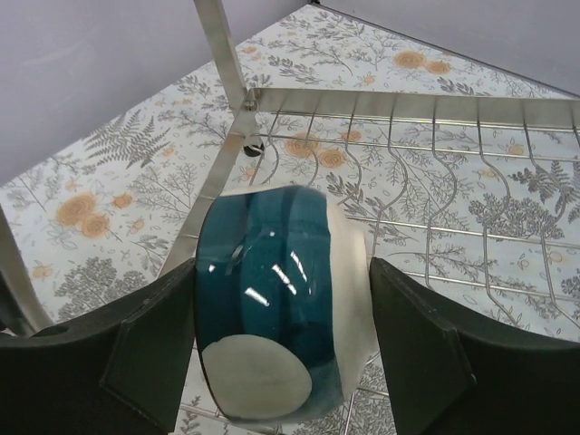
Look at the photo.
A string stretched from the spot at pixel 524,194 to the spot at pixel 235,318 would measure 31.4 centimeters.
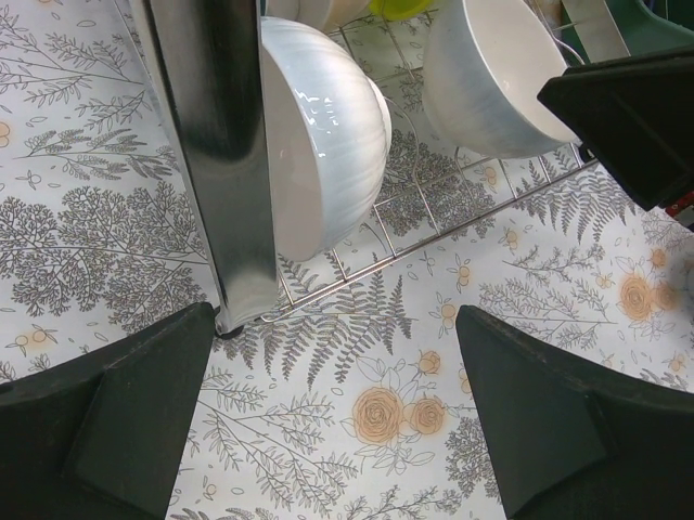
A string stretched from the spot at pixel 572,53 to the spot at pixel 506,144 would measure 26.2 centimeters.
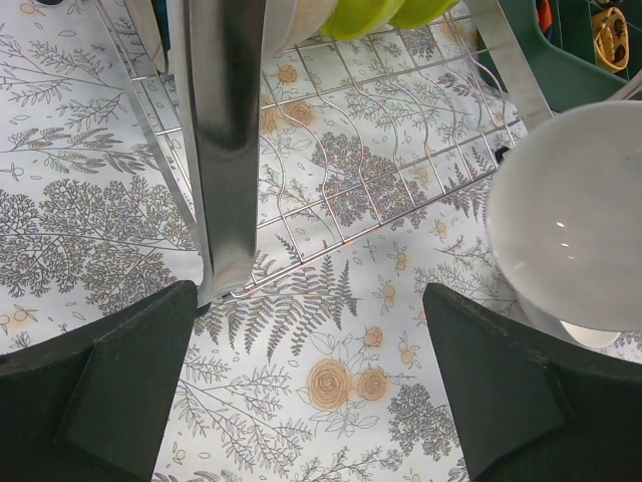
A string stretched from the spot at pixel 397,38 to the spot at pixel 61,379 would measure 45.6 centimeters.
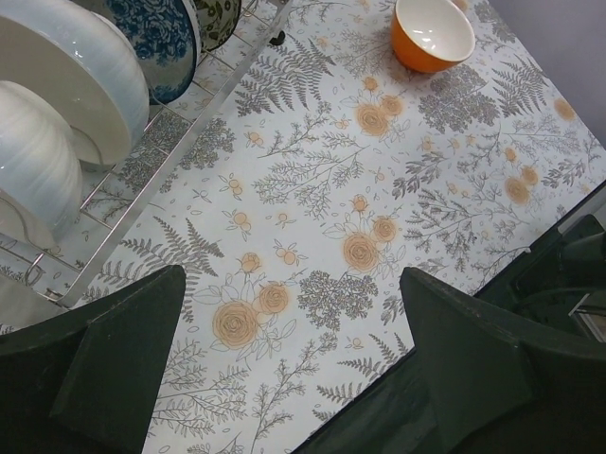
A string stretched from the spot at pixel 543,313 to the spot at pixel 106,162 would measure 48.4 centimeters.
